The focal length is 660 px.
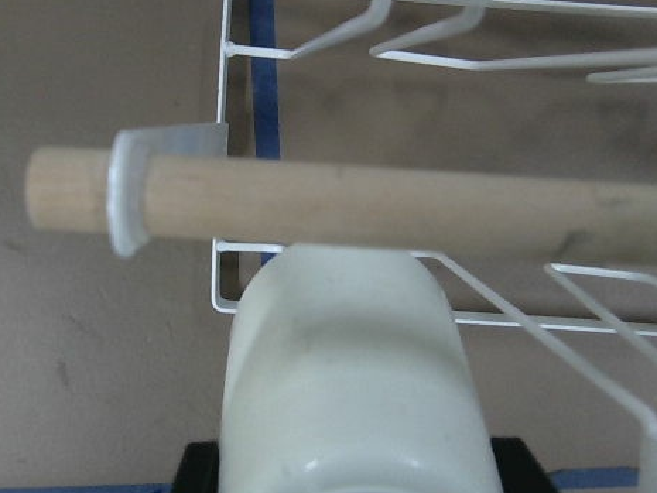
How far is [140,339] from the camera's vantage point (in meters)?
0.283

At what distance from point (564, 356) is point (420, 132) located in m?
0.118

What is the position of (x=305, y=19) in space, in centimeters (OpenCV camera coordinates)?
(-0.9, -9.1, 26.2)

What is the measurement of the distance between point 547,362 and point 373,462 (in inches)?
7.58

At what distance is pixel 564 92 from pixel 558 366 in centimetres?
11.8

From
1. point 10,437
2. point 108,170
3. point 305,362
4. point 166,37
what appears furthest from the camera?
point 10,437

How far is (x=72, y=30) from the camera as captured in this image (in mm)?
259

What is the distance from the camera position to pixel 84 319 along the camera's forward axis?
280mm

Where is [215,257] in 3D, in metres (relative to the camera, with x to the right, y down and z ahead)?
(-0.046, 0.005, 0.268)

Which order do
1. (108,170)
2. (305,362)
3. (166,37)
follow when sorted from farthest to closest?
(166,37), (305,362), (108,170)

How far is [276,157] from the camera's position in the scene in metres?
0.271

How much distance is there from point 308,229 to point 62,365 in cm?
22.1

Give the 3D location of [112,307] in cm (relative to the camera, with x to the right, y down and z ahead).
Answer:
(-9.3, 2.6, 28.0)

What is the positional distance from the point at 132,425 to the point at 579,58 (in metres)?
0.247

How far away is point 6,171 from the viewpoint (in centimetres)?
26.8

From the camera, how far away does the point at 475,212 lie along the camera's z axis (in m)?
0.102

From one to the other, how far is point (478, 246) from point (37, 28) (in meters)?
0.226

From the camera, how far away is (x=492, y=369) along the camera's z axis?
29.3 centimetres

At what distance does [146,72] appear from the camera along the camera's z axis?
26.3 centimetres

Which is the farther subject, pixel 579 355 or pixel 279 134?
pixel 579 355

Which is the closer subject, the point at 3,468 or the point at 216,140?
the point at 216,140

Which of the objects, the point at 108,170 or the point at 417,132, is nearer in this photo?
the point at 108,170

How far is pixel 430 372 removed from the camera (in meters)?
0.147
